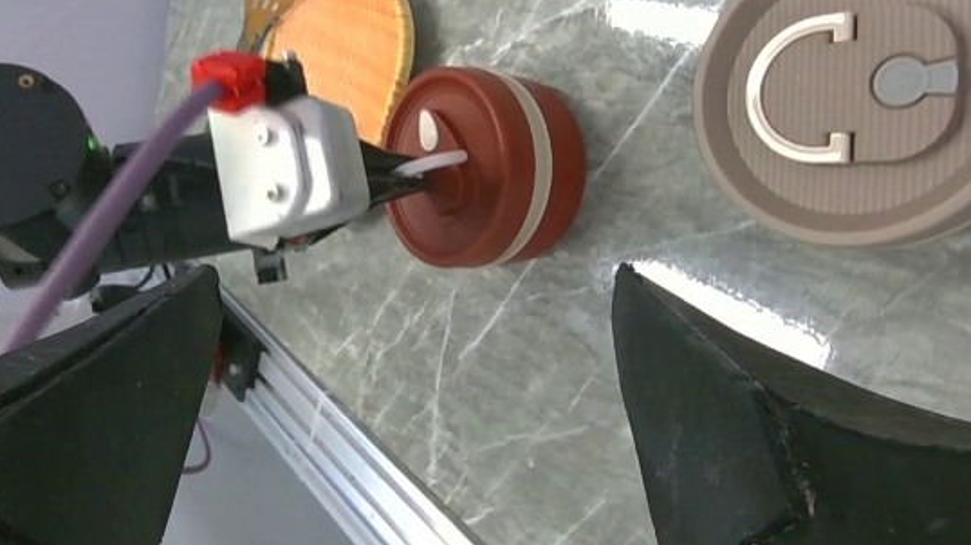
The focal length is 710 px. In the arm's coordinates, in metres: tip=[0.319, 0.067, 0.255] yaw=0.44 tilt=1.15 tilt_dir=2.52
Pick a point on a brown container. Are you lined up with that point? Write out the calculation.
Brown container: pixel (502, 208)
Going straight down, the gripper lands at: (839, 255)
Offset right in the image ~ -0.139 m
Offset up in the image ~ 0.022 m
Image right, in the arm's axes = (cos(yaw), sin(yaw)) = (cos(0.44), sin(0.44)) = (0.905, 0.426)
Image up, in the arm's axes = (-sin(yaw), cos(yaw)) = (-0.426, 0.905)
Move = offset right * image right + offset up * image up = -0.139 * (0.905, 0.426) + 0.022 * (-0.426, 0.905) = (-0.135, -0.039) m
Target = tip + move = (0.319, 0.067) + (-0.135, -0.039) = (0.184, 0.028) m
Distance to move = sqrt((-0.135)**2 + (-0.039)**2) = 0.141 m
Lined up (within 0.02 m)? 0.141 >= 0.02, so no
